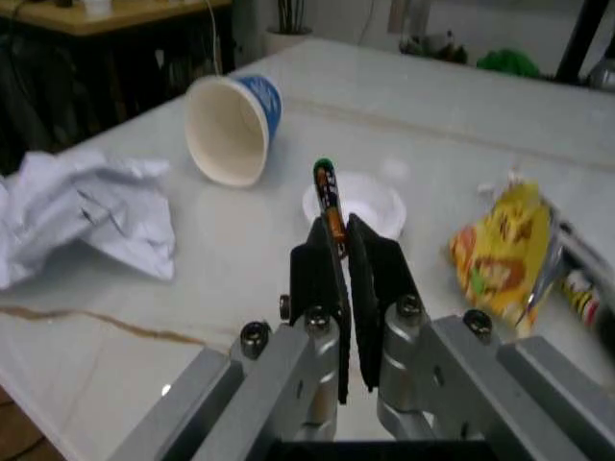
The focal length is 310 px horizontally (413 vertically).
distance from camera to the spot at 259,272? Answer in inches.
10.0 inches
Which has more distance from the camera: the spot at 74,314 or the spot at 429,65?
The spot at 429,65
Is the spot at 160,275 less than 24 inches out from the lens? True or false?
True
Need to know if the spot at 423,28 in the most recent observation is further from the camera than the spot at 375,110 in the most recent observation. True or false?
True
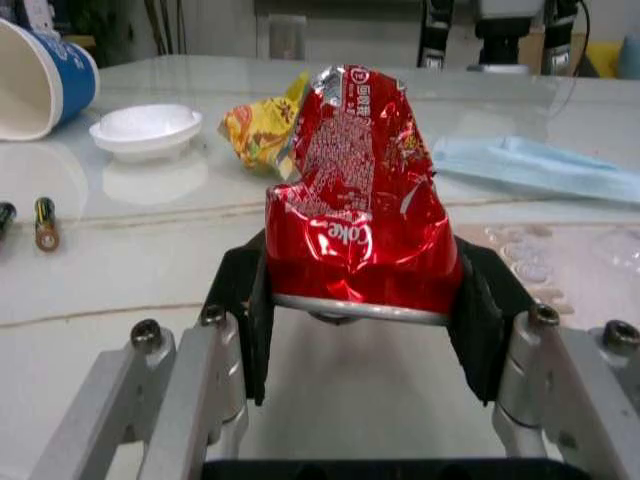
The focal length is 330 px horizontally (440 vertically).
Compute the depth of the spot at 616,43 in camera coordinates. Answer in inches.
73.5 inches
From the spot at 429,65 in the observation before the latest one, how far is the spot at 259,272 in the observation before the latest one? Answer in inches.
22.8 inches
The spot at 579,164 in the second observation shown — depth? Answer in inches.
9.9 inches
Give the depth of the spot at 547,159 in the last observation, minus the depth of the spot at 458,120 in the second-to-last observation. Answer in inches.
-8.6 inches
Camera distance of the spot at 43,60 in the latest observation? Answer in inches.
11.4 inches
